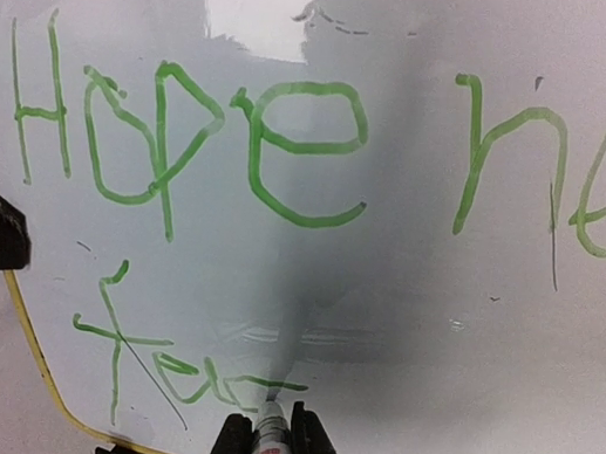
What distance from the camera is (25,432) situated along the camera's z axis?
17.9 centimetres

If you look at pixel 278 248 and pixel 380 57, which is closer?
pixel 380 57

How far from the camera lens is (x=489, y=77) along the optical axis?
0.087 meters

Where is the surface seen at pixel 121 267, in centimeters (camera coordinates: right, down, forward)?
(-6.0, 1.4, 12.4)

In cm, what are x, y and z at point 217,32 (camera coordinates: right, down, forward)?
(-2.0, -4.8, 9.0)

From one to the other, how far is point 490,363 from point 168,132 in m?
0.126

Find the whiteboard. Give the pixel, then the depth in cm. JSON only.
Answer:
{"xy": [395, 249], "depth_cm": 11.0}

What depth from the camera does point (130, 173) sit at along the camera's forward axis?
0.358ft

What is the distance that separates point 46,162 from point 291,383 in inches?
4.46

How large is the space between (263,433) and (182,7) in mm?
105

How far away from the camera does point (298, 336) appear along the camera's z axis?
128 mm

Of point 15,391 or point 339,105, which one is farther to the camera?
point 15,391

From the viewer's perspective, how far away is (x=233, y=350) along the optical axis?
0.439ft

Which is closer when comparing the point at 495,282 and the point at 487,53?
the point at 487,53

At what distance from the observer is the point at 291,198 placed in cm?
10.7

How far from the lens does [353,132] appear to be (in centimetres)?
9.8

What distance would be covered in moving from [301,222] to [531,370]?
0.098m

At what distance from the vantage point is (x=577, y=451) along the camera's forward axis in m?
0.142
